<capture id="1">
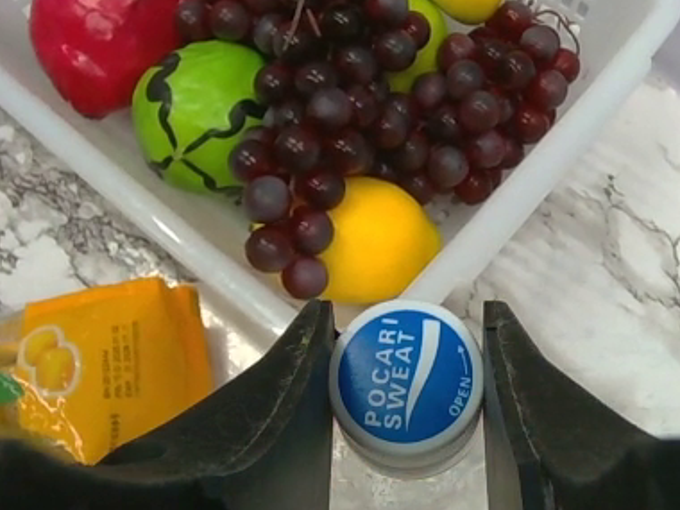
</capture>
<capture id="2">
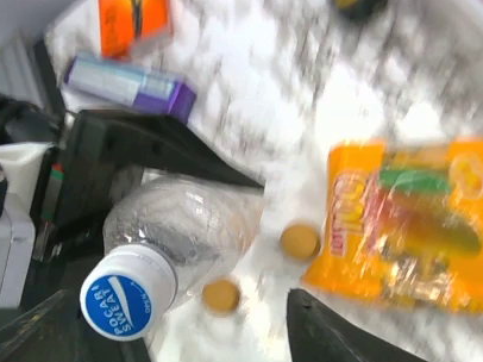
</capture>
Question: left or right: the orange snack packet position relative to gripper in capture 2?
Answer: right

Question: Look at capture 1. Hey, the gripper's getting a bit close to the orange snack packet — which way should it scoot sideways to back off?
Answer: right

